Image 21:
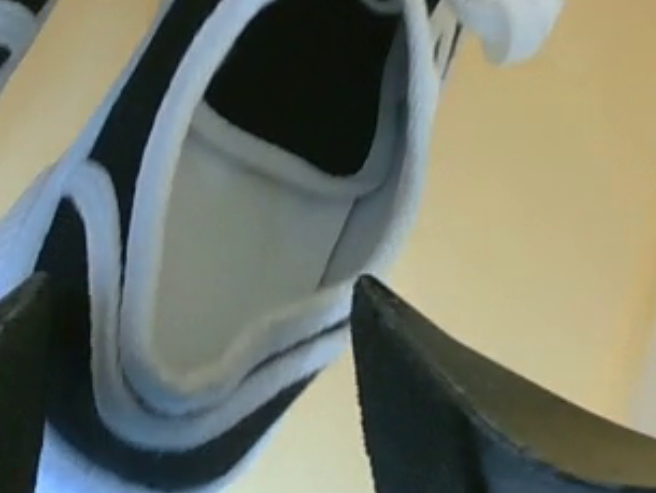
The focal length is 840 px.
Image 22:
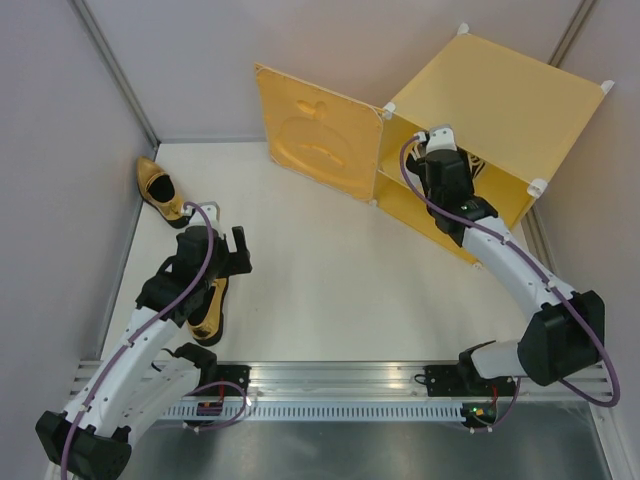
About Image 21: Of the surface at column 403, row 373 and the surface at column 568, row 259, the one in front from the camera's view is the surface at column 403, row 373.
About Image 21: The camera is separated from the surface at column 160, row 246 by 0.135 metres.
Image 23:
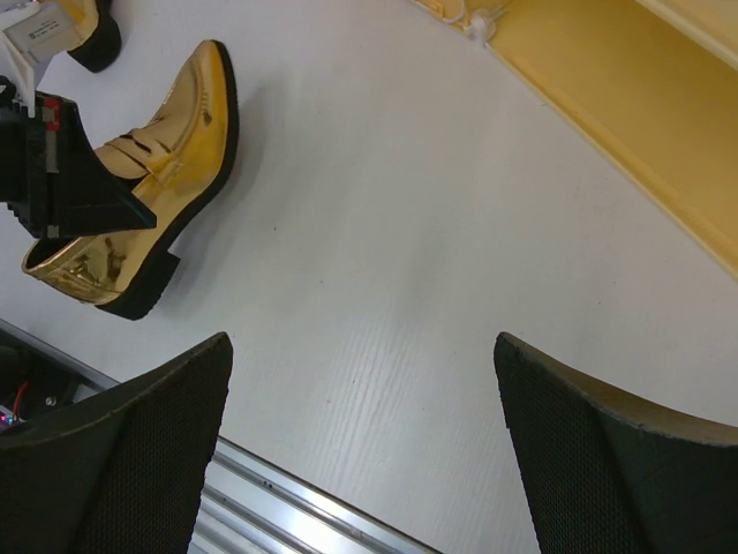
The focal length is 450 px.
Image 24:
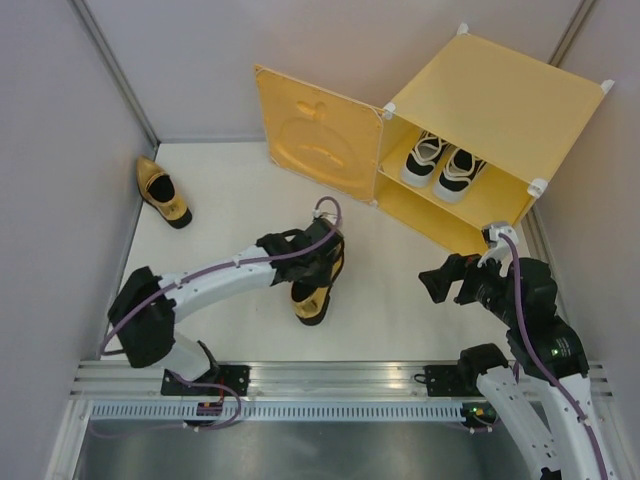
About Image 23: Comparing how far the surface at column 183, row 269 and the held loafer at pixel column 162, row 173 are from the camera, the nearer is the held loafer at pixel column 162, row 173.
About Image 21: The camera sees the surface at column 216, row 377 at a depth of 0.137 metres.
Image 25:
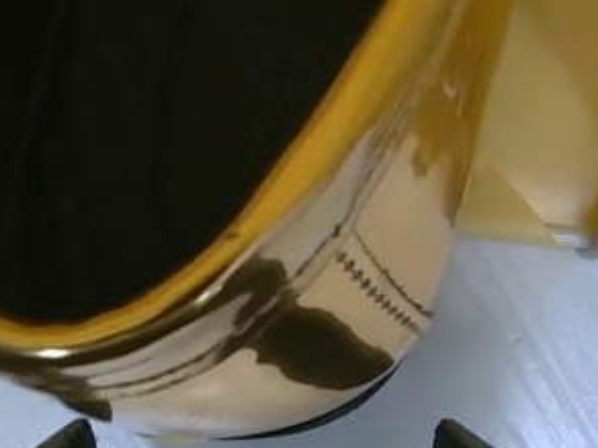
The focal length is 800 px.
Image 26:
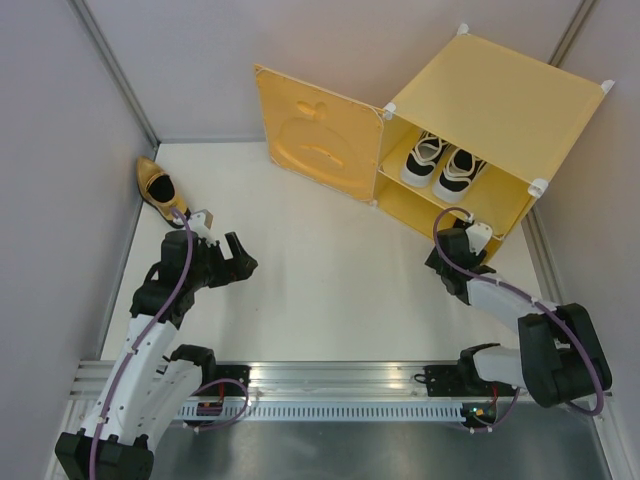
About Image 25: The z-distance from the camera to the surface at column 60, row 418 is 0.167 metres.
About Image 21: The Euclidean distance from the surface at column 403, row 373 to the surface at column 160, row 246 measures 0.046 metres.
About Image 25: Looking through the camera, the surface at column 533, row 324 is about 0.162 metres away.
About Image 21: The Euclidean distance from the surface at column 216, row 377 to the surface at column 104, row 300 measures 0.022 metres.
